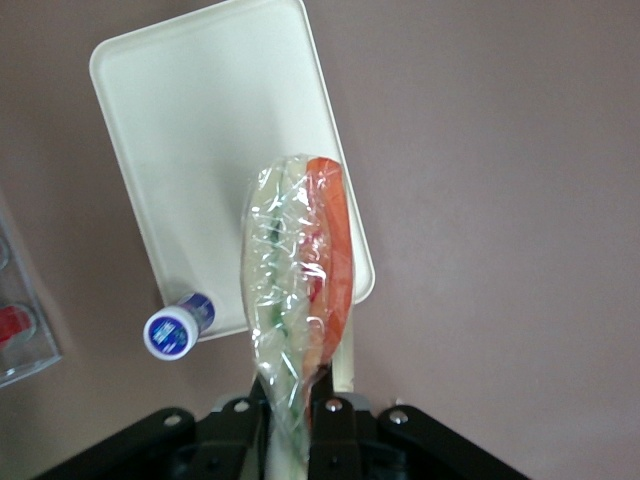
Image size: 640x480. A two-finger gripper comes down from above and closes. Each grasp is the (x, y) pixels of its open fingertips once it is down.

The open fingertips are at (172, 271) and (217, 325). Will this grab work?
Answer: No

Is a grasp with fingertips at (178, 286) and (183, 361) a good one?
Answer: Yes

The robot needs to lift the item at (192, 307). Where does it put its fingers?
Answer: [[157, 301], [201, 350]]

